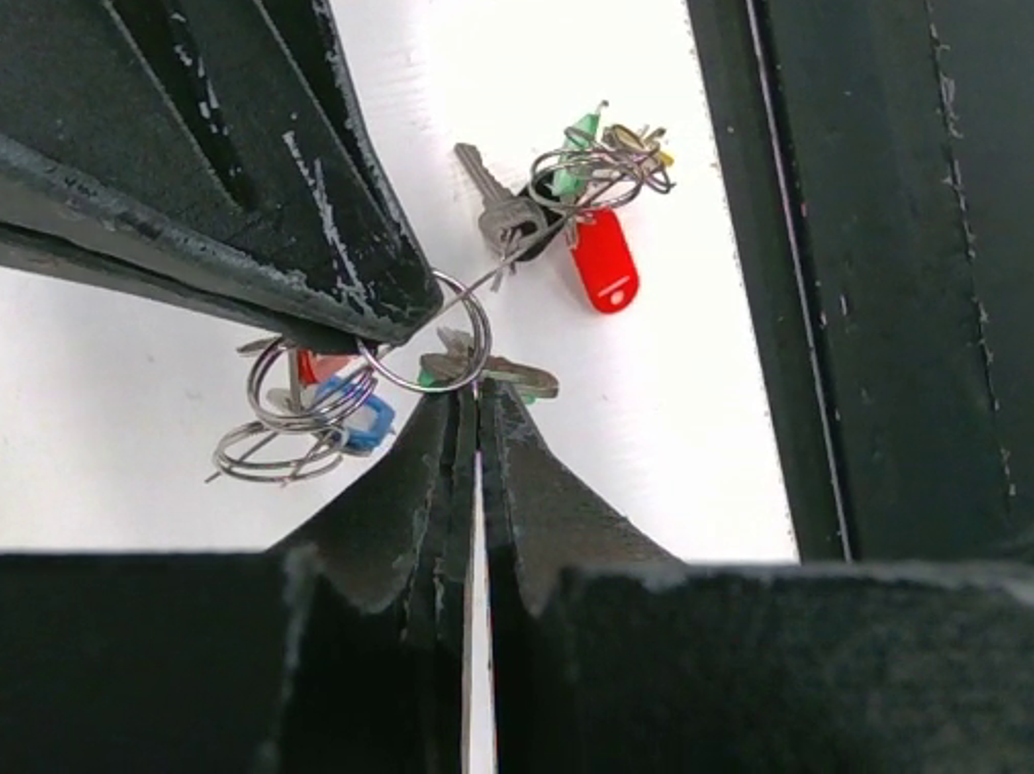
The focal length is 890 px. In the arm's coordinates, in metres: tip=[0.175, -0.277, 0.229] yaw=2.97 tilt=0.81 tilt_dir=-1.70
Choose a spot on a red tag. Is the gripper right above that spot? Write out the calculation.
Red tag: pixel (603, 260)
Going straight down, the gripper lands at: (513, 304)
Error right in the image: about 0.035 m
Error up in the image: about 0.018 m
Image right, in the arm's axes = (cos(yaw), sin(yaw)) = (cos(2.97), sin(2.97)) = (-0.985, 0.171)
Image up, in the arm's axes = (-sin(yaw), cos(yaw)) = (-0.171, -0.985)
Move = error right * image right + error up * image up = 0.035 * (-0.985, 0.171) + 0.018 * (-0.171, -0.985) = (-0.038, -0.012) m
Target = tip + move = (0.175, -0.277) + (-0.038, -0.012) = (0.137, -0.289) m
Length of the move = sqrt((-0.038)^2 + (-0.012)^2) = 0.040 m
Lined up (within 0.02 m)? 0.040 >= 0.02, so no
